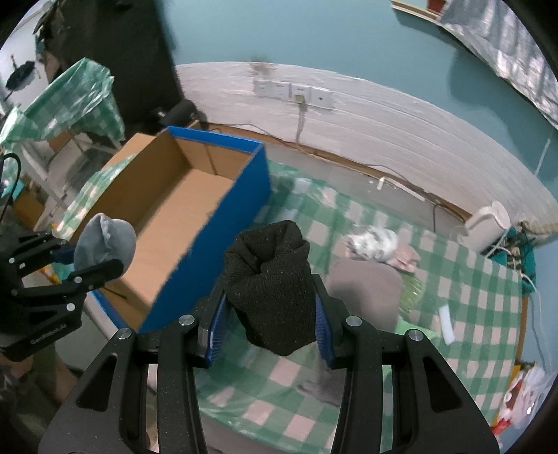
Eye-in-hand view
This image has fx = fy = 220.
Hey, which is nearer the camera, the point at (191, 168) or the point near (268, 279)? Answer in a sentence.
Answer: That would be the point near (268, 279).
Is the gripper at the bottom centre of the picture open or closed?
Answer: The gripper is closed around a dark, crumpled fabric item.
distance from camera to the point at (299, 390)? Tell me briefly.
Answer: About 22.0 cm from the camera.
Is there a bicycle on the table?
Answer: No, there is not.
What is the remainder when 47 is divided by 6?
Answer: The remainder is 5.
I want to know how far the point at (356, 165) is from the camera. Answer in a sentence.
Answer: The depth is 86.7 cm.
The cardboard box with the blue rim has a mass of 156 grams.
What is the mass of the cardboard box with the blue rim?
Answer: The mass of the cardboard box is 156 grams.
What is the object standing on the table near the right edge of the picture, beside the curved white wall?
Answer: It appears to be a white jug or kettle with a handle.
